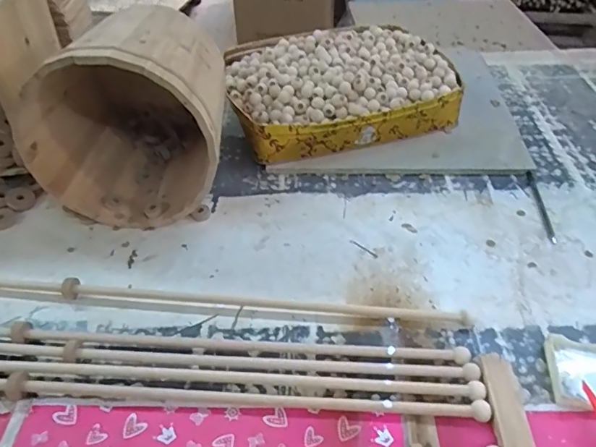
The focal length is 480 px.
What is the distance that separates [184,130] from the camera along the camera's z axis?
2.410 feet

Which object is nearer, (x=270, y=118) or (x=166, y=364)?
(x=166, y=364)

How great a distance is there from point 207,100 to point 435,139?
1.208 feet

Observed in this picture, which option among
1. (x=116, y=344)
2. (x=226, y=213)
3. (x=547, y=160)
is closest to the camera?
(x=116, y=344)

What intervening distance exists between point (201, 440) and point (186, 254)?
23.0 cm

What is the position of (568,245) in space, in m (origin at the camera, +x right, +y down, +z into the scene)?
(0.339, 0.028, 0.598)

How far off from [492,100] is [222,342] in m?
0.62

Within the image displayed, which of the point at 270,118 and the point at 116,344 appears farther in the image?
the point at 270,118

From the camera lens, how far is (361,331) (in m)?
0.52

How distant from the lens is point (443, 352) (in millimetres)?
491

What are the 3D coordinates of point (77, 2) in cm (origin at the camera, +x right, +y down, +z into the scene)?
(-79.6, -79.8, 172.7)

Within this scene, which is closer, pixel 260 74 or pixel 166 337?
pixel 166 337

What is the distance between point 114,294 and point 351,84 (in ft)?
1.46

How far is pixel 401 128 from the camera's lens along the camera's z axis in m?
0.72

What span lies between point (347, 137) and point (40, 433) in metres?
0.52

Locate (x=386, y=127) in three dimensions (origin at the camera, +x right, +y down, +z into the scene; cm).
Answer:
(13.2, -14.2, 71.0)

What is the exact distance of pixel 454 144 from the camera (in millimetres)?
736

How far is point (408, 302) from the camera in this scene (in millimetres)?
547

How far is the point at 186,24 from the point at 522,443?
2.005 feet

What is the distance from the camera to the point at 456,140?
742 mm

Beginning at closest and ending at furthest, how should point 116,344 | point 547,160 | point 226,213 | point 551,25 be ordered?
point 116,344, point 226,213, point 547,160, point 551,25

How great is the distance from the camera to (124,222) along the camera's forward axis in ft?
2.08

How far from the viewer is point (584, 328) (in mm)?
519
